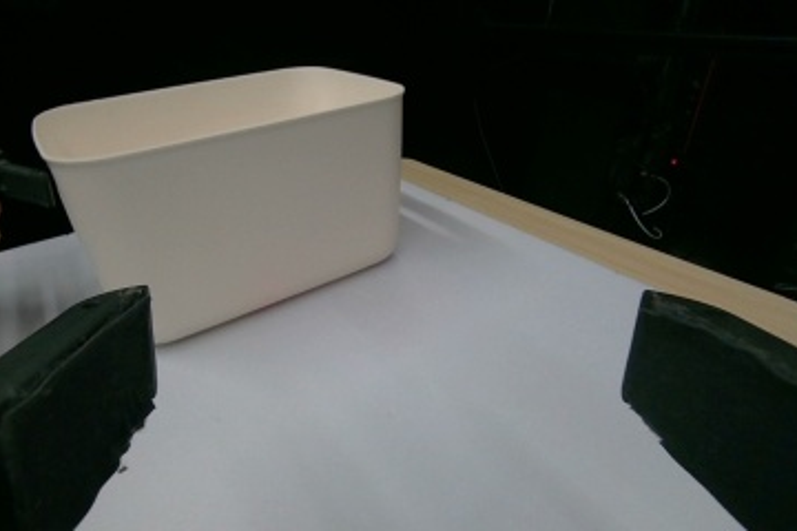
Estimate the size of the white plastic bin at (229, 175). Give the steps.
True size ~ 23.5 cm
Edges: (77, 230), (399, 173)
Size in the image = sqrt((399 - 77)**2 + (230 - 173)**2) = 327 px
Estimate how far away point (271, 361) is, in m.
0.332
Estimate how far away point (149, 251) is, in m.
0.305
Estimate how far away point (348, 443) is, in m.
0.269
